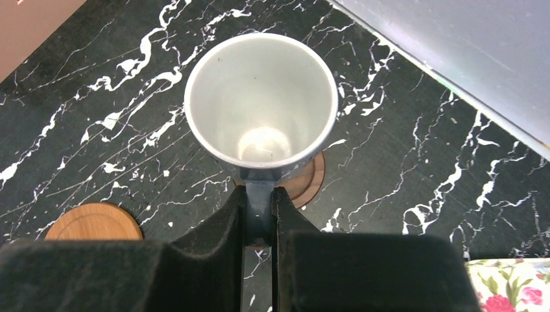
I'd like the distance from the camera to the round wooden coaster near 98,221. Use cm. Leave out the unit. 25.6
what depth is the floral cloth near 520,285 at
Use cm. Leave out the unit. 25.6
